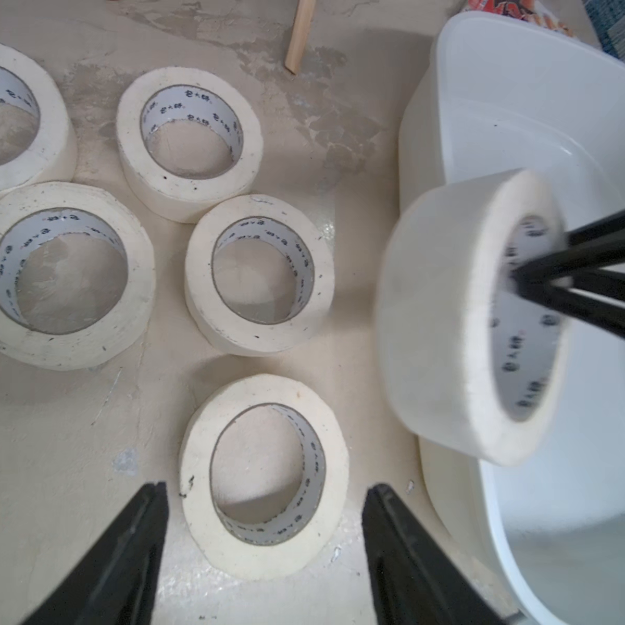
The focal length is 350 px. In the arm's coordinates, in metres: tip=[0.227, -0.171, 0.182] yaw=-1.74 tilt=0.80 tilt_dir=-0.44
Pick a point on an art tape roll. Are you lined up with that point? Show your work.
Art tape roll: at (470, 346)
Where the gripper would land if it went straight down: (213, 453)
Error right in the picture ≈ 0.070 m
Error up in the picture ≈ 0.042 m
Picture right, in the arm's axes = (cos(yaw), sin(yaw)) = (cos(-1.74), sin(-1.74)) = (-0.168, -0.986)
Picture up, in the arm's axes = (-sin(yaw), cos(yaw)) = (0.986, -0.168)
Move = error right × picture right + error up × picture up = 0.070 × (-0.168, -0.986) + 0.042 × (0.986, -0.168) = (0.030, -0.076) m
Target = tip + move = (0.227, -0.171) + (0.030, -0.076) = (0.257, -0.247) m
Distance to move = √(0.030² + (-0.076)²) = 0.082 m
Lined up (within 0.02 m)? 0.082 ≥ 0.02, so no
